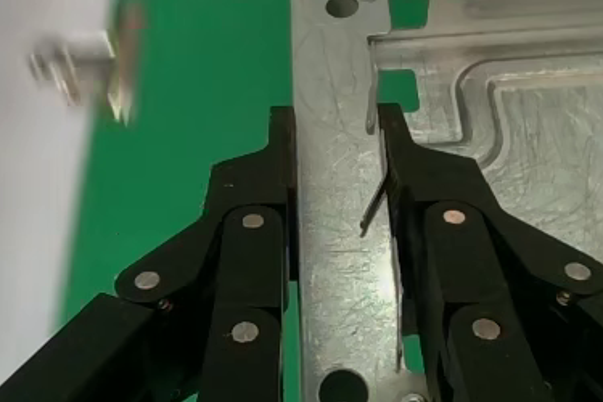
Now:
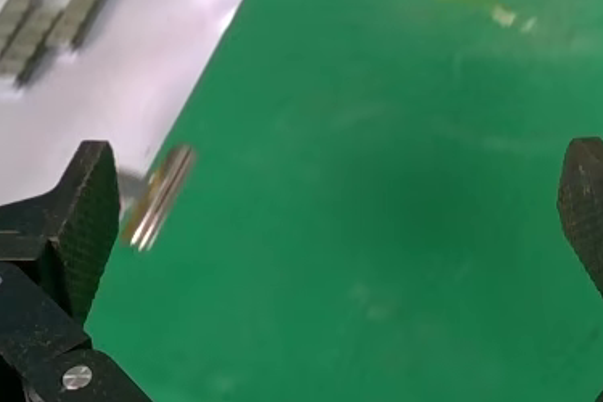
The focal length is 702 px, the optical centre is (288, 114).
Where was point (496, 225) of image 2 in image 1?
out of view
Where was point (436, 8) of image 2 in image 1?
out of view
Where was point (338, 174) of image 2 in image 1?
out of view
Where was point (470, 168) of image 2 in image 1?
out of view
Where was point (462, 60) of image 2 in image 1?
out of view
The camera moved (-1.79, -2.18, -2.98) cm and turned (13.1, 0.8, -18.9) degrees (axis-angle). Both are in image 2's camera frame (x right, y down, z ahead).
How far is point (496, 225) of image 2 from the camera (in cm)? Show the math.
Same point in image 1: out of view, so can't triangulate
Estimated depth ≈ 38.0 cm
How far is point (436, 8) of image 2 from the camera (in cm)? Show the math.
Same point in image 1: out of view, so can't triangulate
Estimated depth ≈ 52.1 cm
